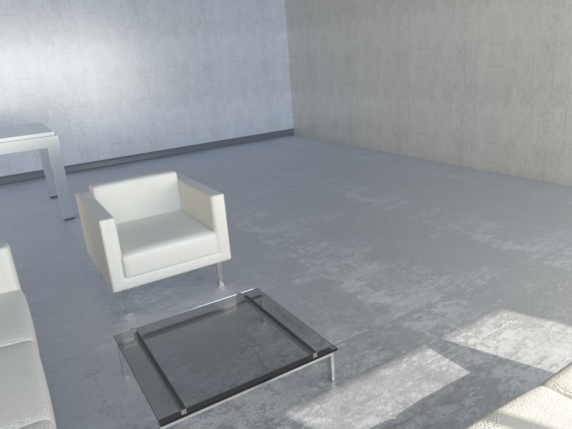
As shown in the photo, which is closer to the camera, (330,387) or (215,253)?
(330,387)

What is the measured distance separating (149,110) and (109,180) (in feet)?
14.0

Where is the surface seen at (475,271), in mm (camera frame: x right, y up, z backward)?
(1192, -356, -3115)

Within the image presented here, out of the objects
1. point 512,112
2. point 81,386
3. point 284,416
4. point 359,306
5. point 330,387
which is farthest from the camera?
point 512,112

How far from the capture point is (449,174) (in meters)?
5.38

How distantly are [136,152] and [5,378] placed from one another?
5.95 metres

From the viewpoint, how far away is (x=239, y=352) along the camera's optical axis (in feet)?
6.95

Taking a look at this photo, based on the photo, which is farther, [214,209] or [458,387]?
[214,209]

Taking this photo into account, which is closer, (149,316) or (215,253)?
(149,316)

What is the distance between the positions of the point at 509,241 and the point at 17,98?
20.0 feet

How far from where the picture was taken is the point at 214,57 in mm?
7651

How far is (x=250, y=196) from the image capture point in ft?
16.8

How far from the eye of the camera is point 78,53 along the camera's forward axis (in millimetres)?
6669

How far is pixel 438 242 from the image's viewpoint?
3.61 m

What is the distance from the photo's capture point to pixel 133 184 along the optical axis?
333cm

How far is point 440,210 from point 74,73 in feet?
17.0

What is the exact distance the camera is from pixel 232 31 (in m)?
7.70

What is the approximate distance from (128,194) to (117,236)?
2.03 feet

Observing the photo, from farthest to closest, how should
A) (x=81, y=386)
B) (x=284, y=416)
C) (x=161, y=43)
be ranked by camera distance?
(x=161, y=43)
(x=81, y=386)
(x=284, y=416)

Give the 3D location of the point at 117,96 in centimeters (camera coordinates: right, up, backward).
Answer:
(-240, 167, -705)

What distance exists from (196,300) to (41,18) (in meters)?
5.21

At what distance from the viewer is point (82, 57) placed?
670cm

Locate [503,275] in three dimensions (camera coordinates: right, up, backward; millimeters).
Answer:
(1332, -371, -3034)
